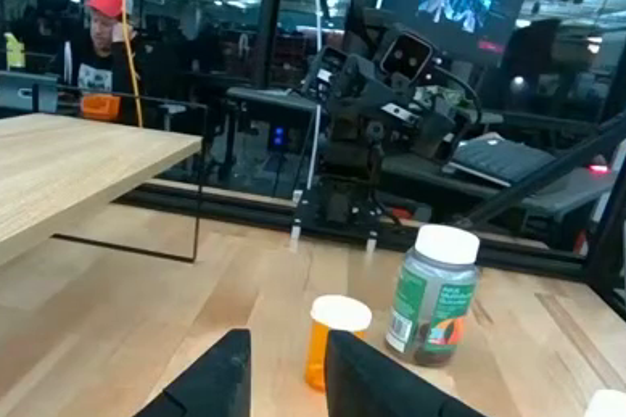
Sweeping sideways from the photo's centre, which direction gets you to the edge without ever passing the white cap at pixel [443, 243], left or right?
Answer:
left
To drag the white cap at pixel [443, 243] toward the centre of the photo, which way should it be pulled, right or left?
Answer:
left
